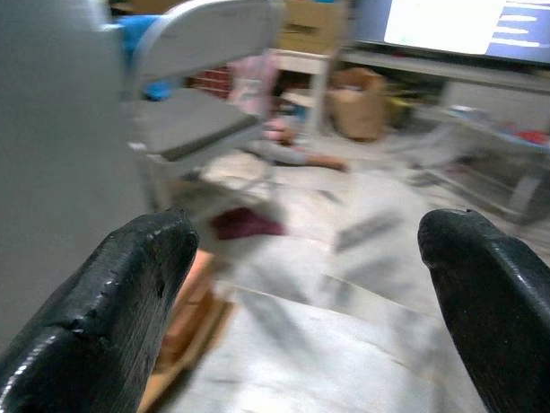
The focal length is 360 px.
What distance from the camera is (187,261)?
0.095m

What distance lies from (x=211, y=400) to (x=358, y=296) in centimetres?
48.9

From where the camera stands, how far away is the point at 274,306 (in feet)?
3.350

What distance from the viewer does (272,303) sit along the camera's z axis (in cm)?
102.9

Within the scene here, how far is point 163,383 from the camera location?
2.641ft

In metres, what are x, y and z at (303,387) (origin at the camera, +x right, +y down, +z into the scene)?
(0.067, 0.425, 0.858)

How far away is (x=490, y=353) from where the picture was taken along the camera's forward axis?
7.2cm

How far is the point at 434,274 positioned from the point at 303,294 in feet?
3.267

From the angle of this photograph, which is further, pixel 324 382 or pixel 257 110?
pixel 257 110

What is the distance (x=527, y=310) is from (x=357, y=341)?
96.8 cm

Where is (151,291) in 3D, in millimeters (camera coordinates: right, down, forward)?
(-24, 16, 70)

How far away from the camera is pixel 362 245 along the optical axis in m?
1.236

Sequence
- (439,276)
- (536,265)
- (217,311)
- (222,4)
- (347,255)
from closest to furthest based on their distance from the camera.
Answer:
1. (536,265)
2. (439,276)
3. (222,4)
4. (217,311)
5. (347,255)

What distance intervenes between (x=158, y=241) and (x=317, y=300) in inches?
40.00

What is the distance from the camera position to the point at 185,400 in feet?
2.693

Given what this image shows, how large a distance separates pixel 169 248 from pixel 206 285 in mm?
862

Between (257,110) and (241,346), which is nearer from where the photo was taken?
(241,346)

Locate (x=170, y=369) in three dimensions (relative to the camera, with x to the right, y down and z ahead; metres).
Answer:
(-0.237, 0.370, 0.831)

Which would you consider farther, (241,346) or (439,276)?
(241,346)

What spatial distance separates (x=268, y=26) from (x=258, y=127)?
0.270m

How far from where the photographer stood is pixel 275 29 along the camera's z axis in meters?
0.966

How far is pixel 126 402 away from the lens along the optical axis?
0.067 metres

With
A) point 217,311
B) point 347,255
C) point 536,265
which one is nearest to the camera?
point 536,265
